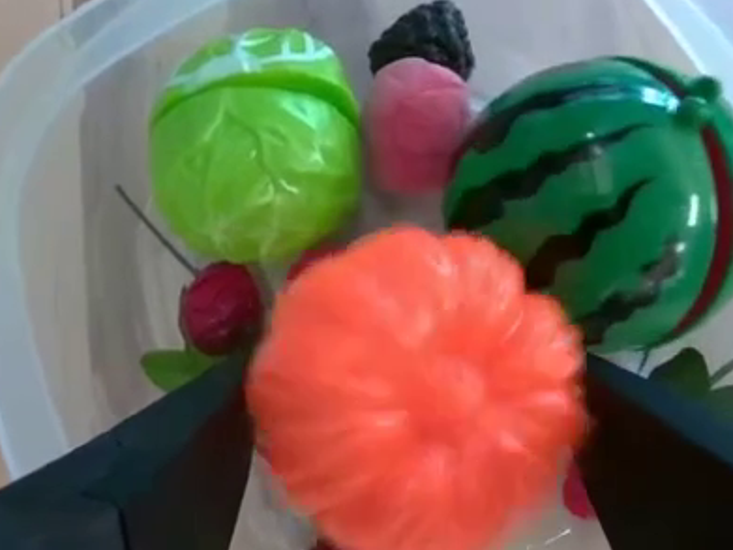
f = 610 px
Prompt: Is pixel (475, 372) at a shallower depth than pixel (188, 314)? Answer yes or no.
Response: Yes

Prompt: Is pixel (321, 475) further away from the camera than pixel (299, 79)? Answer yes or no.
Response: No

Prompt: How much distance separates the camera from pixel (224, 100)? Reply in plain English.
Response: Pixel (224, 100) sits about 0.120 meters away.

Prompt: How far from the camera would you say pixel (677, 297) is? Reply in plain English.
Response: 0.104 meters, roughly.

